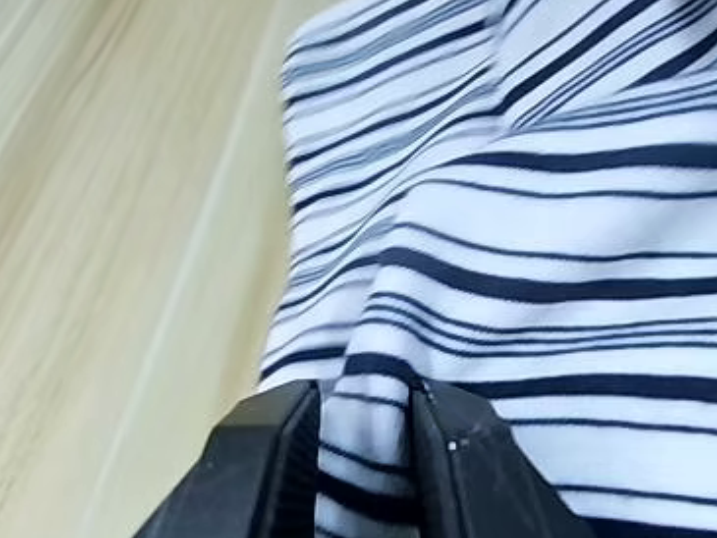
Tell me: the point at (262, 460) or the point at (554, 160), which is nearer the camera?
The point at (262, 460)
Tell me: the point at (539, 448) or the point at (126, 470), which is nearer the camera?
The point at (539, 448)
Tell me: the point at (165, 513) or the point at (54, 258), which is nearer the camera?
The point at (165, 513)
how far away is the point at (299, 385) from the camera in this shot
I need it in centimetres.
9 cm
